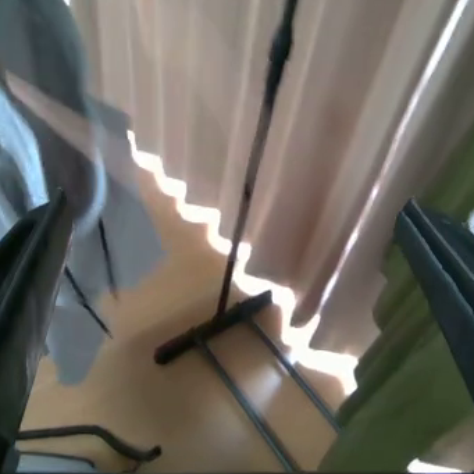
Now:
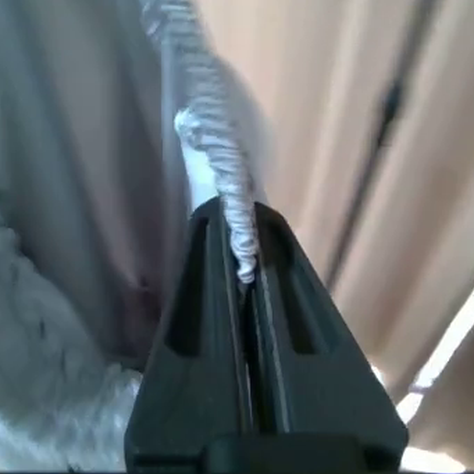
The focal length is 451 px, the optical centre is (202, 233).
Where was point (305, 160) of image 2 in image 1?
[220, 102]
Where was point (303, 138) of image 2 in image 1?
[217, 81]
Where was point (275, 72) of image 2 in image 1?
[188, 18]
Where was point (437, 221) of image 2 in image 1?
[330, 150]
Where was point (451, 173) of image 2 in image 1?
[338, 106]
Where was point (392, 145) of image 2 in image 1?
[292, 84]
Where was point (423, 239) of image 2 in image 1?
[321, 168]
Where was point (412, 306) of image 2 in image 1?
[316, 228]
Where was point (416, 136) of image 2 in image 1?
[310, 76]
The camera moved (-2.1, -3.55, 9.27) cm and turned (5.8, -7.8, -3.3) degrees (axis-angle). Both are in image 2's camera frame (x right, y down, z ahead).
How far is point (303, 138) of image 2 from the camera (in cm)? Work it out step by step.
Match in image 1: (217, 81)
Lens distortion: small
With the camera's turn undone = (217, 81) rotated by (-5.8, 7.8, 3.3) degrees = (285, 131)
Shift in x = 285 - 303 = -18 px
Pixels from centre = 285 - 202 = 83 px
Depth = (focal length * move right - pixels from centre * move ahead) / shift = (451 * (-2.1) - 83 * 9.27) / (-18) = (-947.1 - 769.41) / (-18) = -1716.51 / (-18) = 95.4 cm
